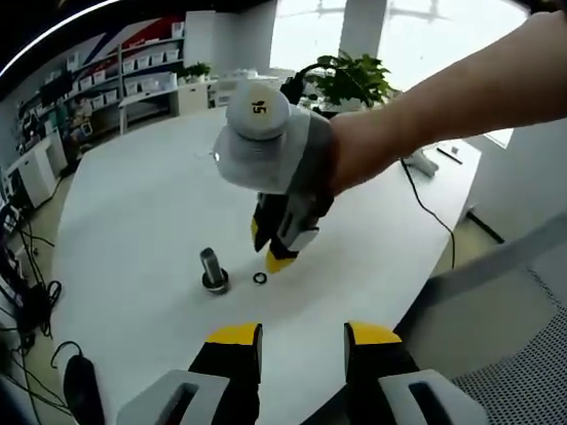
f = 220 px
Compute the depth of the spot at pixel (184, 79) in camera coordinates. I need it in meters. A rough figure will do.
2.80
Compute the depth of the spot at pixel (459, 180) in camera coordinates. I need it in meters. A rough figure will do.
0.62
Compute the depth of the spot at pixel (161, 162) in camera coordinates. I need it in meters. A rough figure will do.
0.54
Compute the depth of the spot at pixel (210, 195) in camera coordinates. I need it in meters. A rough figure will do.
0.43
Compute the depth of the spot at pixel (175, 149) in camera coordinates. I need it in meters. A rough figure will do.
0.61
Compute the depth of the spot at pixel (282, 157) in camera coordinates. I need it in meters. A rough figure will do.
0.14
